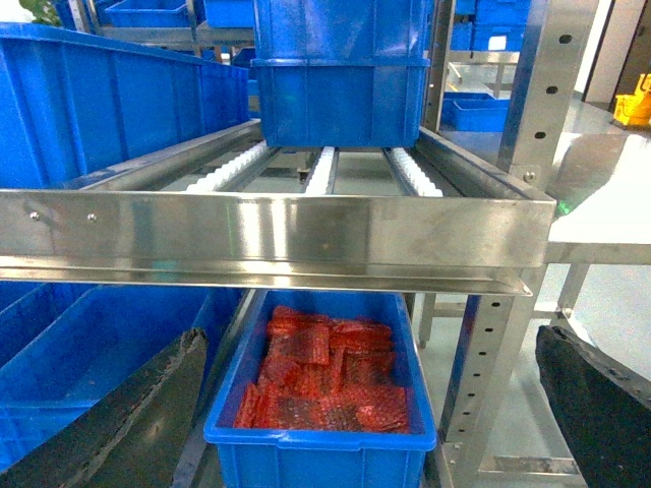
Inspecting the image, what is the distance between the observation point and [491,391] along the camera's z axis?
75.6cm

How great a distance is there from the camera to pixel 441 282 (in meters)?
0.415

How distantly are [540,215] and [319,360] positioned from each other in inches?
24.41

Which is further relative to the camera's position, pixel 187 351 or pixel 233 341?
pixel 233 341

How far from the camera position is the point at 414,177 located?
604 millimetres

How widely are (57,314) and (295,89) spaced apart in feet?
2.905

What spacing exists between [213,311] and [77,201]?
26.58 inches

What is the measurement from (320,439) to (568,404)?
0.583 m

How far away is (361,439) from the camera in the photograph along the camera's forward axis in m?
0.613

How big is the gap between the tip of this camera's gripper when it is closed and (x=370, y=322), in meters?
0.924

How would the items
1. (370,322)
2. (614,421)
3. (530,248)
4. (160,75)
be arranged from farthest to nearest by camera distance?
1. (370,322)
2. (160,75)
3. (530,248)
4. (614,421)

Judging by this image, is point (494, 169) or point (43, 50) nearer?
point (43, 50)

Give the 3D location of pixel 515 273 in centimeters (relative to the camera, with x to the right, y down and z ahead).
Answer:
(18.7, 2.3, 42.0)

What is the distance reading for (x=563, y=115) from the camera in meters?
0.460

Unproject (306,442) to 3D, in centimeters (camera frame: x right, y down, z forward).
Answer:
(-3.9, 28.4, 60.7)

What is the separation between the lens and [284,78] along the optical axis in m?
0.813

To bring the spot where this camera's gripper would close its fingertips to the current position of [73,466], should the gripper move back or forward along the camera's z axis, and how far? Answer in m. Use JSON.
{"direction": "back", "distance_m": 0.041}

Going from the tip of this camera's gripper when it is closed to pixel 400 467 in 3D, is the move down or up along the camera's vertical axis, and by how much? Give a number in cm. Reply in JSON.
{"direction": "down", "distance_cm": 31.3}

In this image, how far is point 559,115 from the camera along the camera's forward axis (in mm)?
460

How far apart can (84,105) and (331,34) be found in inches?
19.17

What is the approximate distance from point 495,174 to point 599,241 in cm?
22.6

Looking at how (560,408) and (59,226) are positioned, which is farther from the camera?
(59,226)

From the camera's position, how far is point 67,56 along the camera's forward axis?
0.434 m

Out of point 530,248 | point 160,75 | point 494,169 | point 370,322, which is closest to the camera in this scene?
point 530,248

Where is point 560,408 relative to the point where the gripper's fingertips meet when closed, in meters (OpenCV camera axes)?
(0.042, 0.012, -0.009)

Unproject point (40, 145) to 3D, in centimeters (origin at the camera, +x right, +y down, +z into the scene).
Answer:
(-31.1, -11.3, 43.5)

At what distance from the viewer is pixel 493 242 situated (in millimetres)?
384
